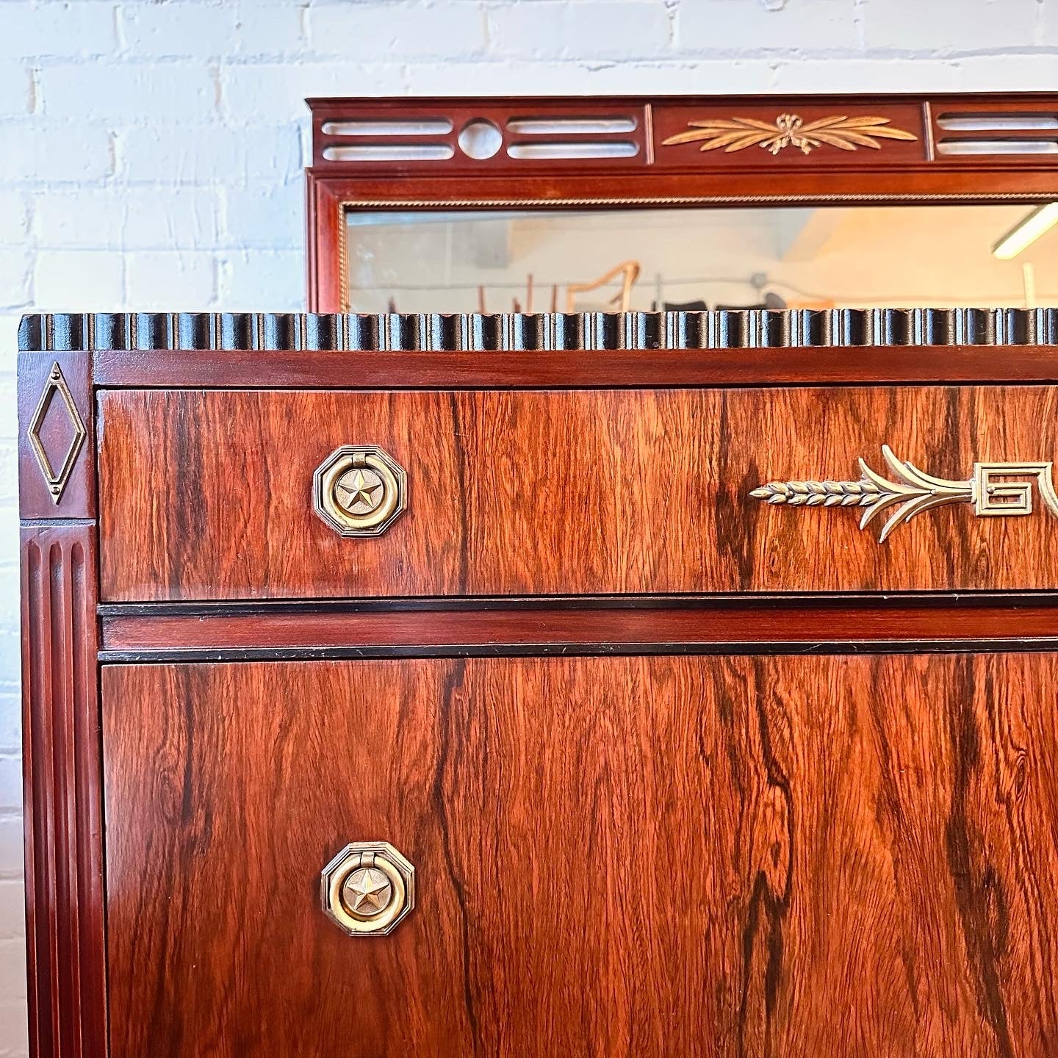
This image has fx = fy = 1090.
The estimated length of the carved diamond inlay is 7.4 cm.
In camera coordinates, the octagonal brass pull seen at (367,887) has a depth of 58.3 cm.
The octagonal brass pull seen at (367,887) measures 5.0 cm across.
The width across the carved diamond inlay works out to 3.2 cm.
The distance between the lens and the carved diamond inlay is 57.7 cm.
